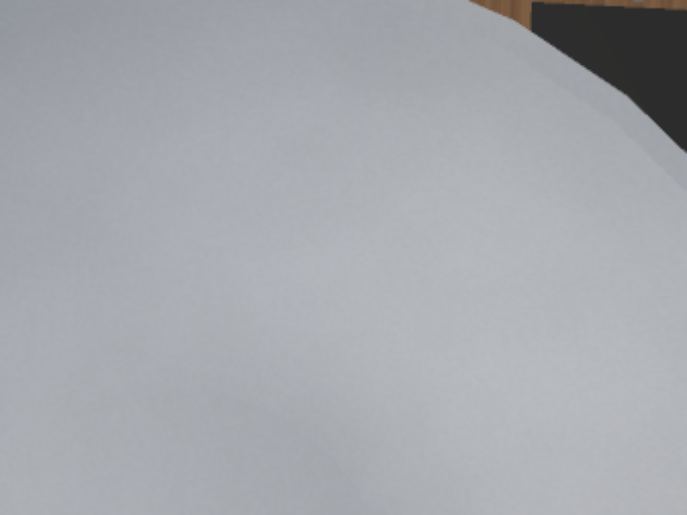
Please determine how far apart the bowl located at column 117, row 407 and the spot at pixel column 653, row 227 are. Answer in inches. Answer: 2.9 inches
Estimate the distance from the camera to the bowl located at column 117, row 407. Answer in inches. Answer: 4.6 inches
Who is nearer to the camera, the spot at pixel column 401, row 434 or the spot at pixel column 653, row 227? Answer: The spot at pixel column 653, row 227
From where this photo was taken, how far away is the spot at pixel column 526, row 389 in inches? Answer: 4.8 inches
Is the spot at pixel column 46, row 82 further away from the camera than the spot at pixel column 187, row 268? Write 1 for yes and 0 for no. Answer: 0
